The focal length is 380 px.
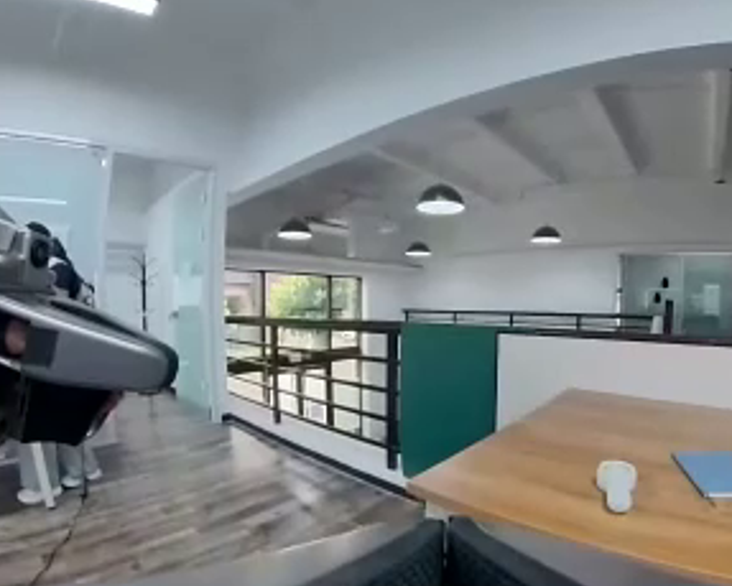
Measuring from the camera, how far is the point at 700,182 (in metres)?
5.000

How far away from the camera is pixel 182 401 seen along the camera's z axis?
4.218 metres

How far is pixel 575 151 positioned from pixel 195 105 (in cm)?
527.8

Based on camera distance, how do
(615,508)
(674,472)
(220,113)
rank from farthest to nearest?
1. (220,113)
2. (674,472)
3. (615,508)

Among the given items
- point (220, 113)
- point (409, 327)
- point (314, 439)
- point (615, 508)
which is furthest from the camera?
point (220, 113)

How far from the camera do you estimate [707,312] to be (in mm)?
5213

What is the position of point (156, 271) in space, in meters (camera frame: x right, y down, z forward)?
(-2.649, -0.299, 4.821)

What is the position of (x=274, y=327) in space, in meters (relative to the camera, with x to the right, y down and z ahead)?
(-0.783, 0.284, 3.323)

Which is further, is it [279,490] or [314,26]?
[314,26]

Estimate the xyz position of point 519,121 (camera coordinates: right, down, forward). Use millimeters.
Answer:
(2020, -2446, 4869)

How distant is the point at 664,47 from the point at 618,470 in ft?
5.342

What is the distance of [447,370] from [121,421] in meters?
3.367

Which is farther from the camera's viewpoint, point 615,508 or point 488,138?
point 488,138

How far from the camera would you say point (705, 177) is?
4.922 metres

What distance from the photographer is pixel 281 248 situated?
7058mm

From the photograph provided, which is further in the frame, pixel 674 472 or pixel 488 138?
pixel 488 138

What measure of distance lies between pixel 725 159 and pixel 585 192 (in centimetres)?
260.2

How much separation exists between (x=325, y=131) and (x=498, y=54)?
4.487 feet

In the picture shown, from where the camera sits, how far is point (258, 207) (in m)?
6.918

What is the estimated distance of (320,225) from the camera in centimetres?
696.1

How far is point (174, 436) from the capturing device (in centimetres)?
312.9

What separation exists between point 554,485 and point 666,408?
0.753 metres

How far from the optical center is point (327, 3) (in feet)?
9.376
